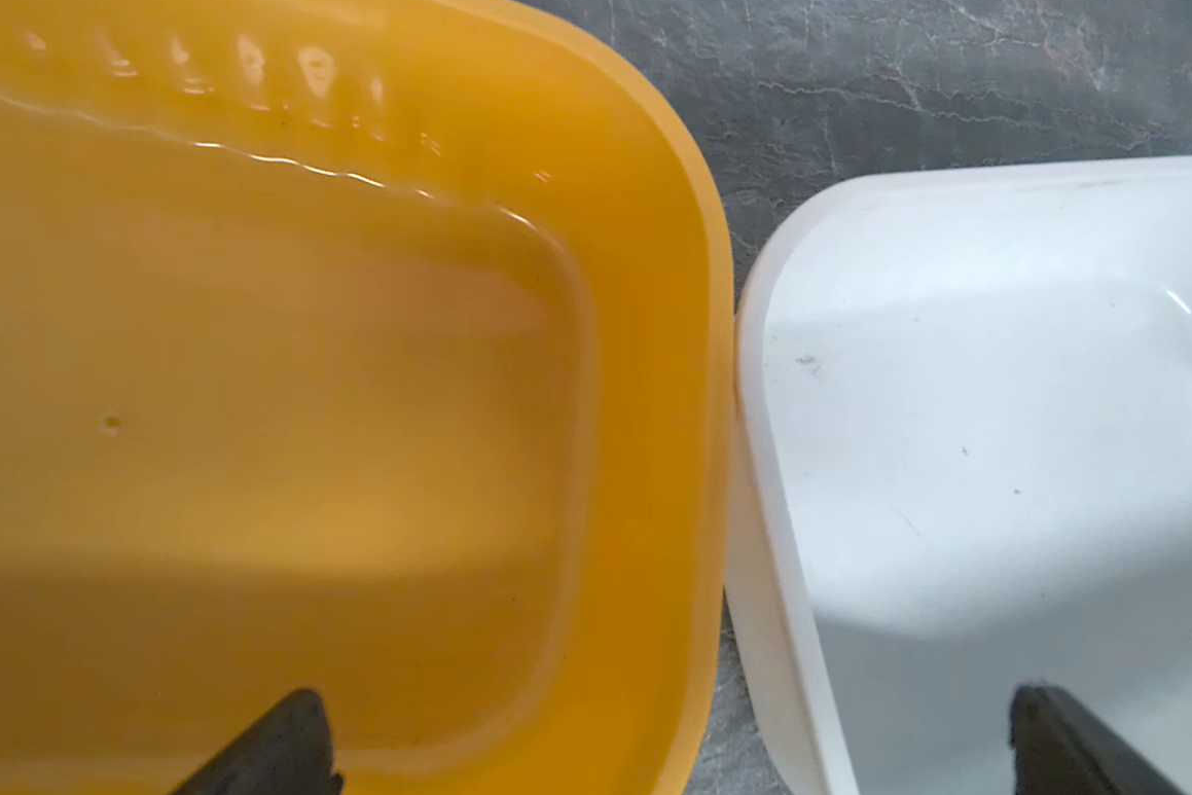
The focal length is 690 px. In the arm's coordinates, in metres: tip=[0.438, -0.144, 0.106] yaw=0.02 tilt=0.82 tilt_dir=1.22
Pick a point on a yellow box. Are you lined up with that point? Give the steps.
Yellow box: pixel (96, 386)
Spot straight below the gripper: (537, 653)
Offset right in the picture ≈ -0.102 m
Offset up in the picture ≈ 0.057 m
Picture right, in the arm's axes = (cos(yaw), sin(yaw)) = (cos(0.02), sin(0.02)) = (1.000, 0.020)
Picture up, in the arm's axes = (-sin(yaw), cos(yaw)) = (-0.020, 1.000)
Move = offset right × picture right + offset up × picture up = -0.102 × (1.000, 0.020) + 0.057 × (-0.020, 1.000) = (-0.103, 0.055) m
Goal = tip + move = (0.438, -0.144) + (-0.103, 0.055) = (0.335, -0.089) m
Length of the move = √((-0.103)² + 0.055²) = 0.117 m
Lined up (within 0.02 m)? 0.117 ≥ 0.02, so no
